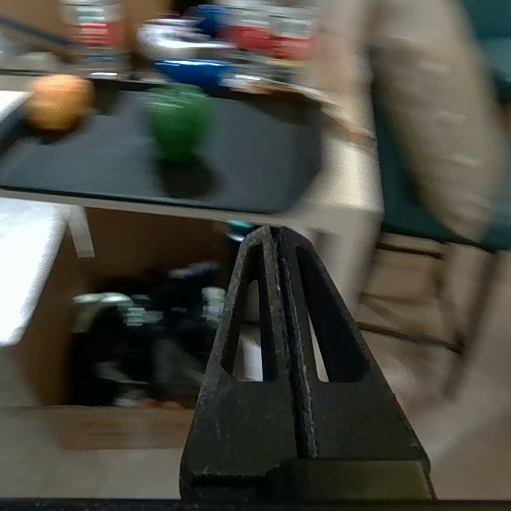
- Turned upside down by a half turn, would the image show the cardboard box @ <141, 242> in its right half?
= yes
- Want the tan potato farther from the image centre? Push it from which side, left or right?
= right
